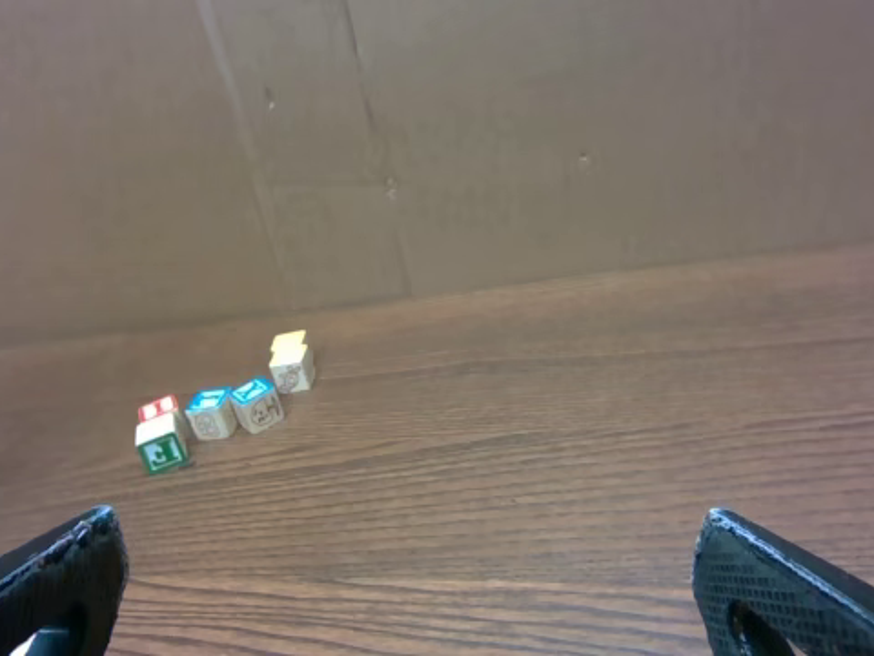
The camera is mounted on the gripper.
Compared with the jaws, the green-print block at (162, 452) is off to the left.
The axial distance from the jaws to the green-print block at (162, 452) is 29.8 centimetres.
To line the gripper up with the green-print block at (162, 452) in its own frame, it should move 18.9 centimetres left and 20.6 centimetres down.
